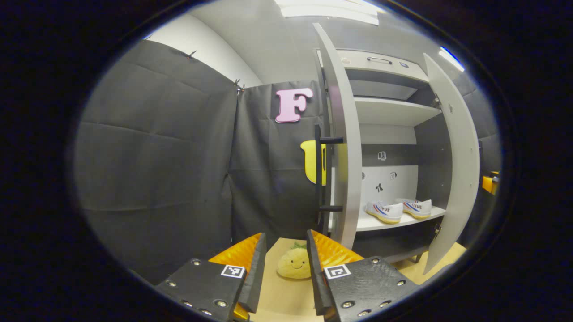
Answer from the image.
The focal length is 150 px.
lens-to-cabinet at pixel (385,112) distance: 48.0 centimetres
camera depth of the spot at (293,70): 209.8 centimetres
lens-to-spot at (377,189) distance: 64.7 centimetres
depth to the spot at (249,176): 108.0 centimetres
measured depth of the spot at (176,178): 65.4 centimetres
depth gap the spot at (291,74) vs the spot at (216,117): 130.8 centimetres
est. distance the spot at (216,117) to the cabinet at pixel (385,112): 106.0 centimetres
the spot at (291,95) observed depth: 107.1 centimetres
